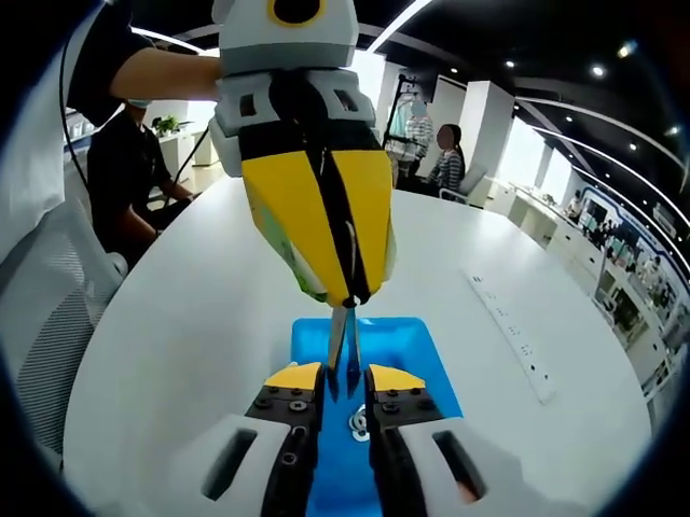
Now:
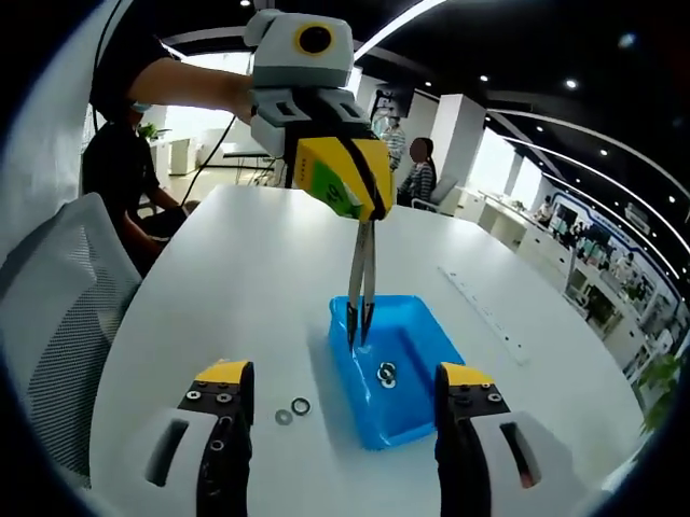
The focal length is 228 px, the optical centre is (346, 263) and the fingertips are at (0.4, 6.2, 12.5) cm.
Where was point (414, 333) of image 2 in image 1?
[410, 360]
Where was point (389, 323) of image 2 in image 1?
[382, 351]
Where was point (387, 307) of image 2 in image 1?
[382, 333]
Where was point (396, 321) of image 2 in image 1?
[390, 348]
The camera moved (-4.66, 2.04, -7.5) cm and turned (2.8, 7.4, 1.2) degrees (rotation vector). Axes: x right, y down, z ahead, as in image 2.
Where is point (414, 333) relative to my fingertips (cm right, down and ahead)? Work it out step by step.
In image 1: (410, 360)
Lens distortion: too large to triangulate
Depth: about 27.9 cm
Right of the camera: about 8.9 cm
Down from the camera: about 9.1 cm
From the fingertips = (right, down, depth) - fingertips = (8.9, 9.1, 27.9) - (0.4, 6.2, 12.5) = (8.5, 2.9, 15.4) cm
If I closed now, would that point be between the fingertips? no
